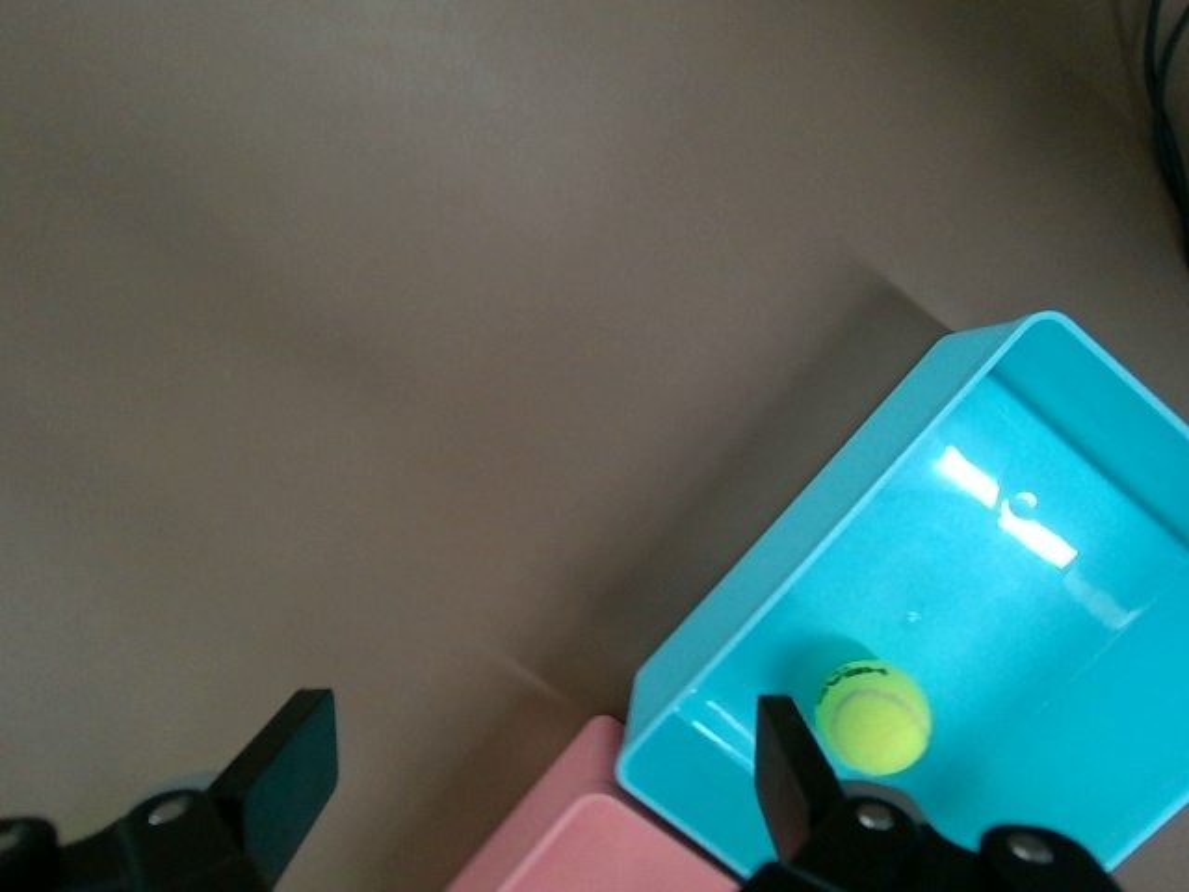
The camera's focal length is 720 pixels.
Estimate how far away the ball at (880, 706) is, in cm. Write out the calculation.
Actual size ≈ 6.4 cm
Opposite edges: (849, 769), (898, 671)
Apparent size = √((898 - 849)² + (769 - 671)²) = 110 px
Depth = focal length · actual size / apparent size = 720 · 6.4 / 110 = 41.9 cm
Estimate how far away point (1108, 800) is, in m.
0.395
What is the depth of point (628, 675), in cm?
47.0
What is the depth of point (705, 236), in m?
0.422
